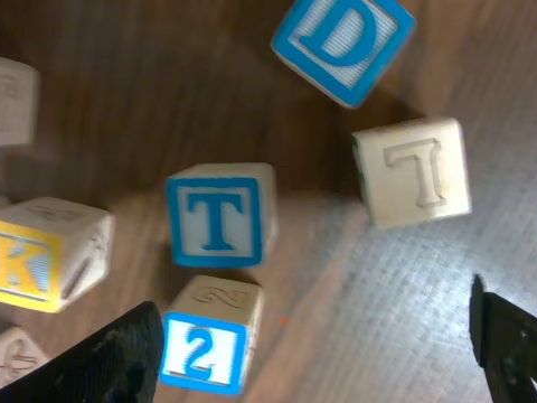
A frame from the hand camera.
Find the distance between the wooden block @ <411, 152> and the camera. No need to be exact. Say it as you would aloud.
eleven centimetres
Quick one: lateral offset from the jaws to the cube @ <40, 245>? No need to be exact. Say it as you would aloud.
nine centimetres left
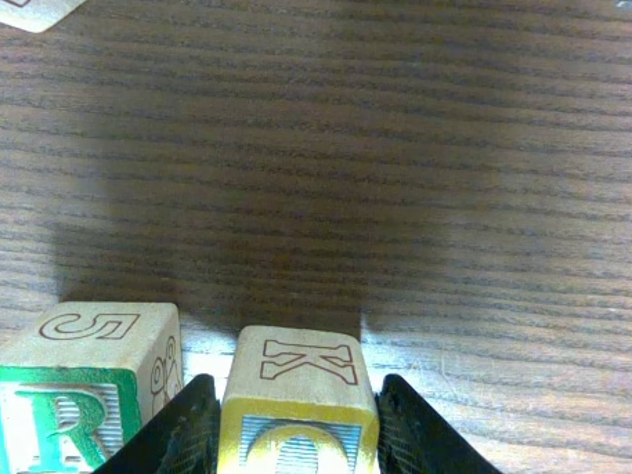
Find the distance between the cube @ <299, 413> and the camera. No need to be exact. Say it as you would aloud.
eight centimetres
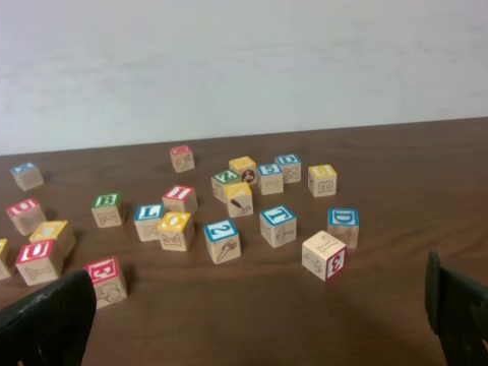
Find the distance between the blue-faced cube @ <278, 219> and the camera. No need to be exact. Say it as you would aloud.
thirty-five centimetres
